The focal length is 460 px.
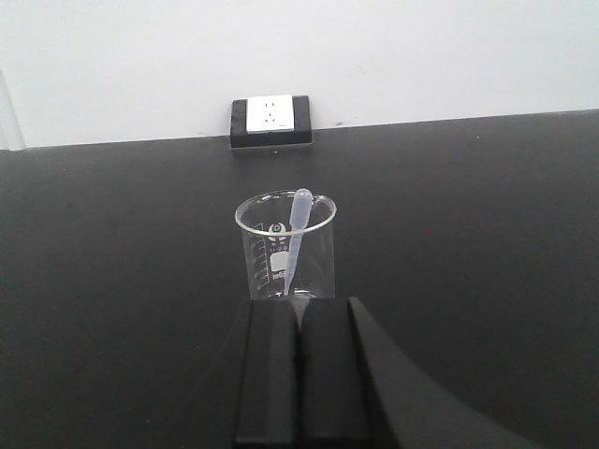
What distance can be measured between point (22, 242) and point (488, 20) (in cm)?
81.2

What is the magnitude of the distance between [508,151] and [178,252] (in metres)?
0.523

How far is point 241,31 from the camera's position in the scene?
32.93 inches

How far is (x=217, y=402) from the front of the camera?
0.253 ft

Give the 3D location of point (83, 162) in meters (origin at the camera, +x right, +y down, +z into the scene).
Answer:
(-0.379, -0.083, 0.819)

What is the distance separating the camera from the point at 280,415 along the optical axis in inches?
2.93

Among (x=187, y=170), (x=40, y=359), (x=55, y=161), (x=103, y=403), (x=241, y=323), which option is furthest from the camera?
(x=55, y=161)

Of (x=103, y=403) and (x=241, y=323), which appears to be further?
(x=103, y=403)

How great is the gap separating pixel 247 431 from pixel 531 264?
0.425 metres

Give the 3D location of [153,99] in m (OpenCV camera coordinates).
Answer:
(-0.279, -0.210, 0.888)

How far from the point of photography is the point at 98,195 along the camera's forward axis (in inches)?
26.32

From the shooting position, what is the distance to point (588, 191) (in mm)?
571

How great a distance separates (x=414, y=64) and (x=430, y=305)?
1.977 ft

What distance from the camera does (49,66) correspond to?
85.9 centimetres

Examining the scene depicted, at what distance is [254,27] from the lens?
83.3cm

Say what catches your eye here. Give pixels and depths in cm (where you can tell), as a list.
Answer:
- black bench (468, 234): 49.2 cm
- clear graduated beaker (285, 252)
- black table (488, 243): 47.1 cm

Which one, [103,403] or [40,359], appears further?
[40,359]

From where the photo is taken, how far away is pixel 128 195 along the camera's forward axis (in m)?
0.665
